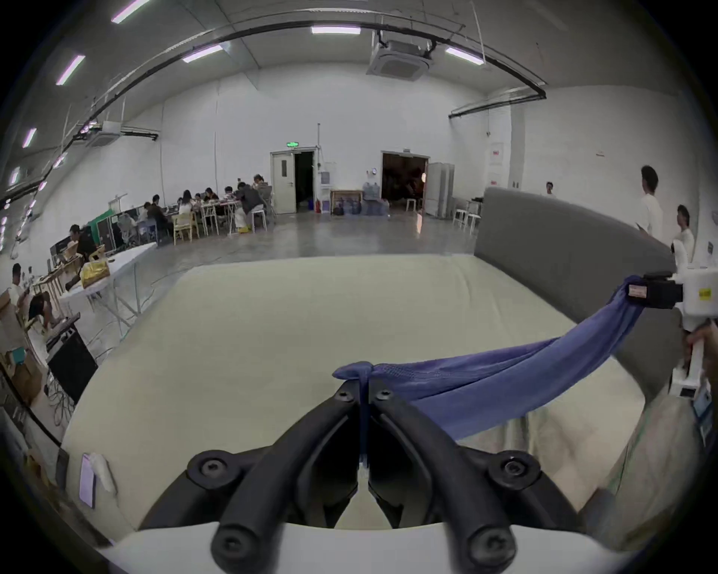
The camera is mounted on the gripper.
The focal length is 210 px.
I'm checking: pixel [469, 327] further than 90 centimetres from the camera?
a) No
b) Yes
a)
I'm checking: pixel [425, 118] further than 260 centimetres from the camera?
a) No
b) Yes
b)
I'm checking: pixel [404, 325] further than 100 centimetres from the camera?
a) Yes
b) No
b)
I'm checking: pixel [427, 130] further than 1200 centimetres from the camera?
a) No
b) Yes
a)
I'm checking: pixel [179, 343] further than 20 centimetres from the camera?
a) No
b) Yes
b)
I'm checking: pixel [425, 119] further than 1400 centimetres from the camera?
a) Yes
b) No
b)
